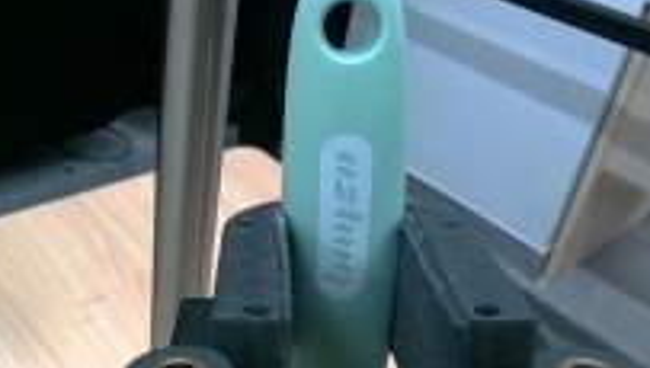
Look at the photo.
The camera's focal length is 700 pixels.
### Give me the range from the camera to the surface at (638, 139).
It's 1.511 m away.

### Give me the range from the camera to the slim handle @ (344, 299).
It's 0.103 m away.

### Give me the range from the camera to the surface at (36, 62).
It's 1.550 m away.

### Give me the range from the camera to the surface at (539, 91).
It's 1.607 m away.

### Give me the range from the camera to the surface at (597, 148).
It's 1.565 m away.

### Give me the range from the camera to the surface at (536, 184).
It's 1.679 m away.

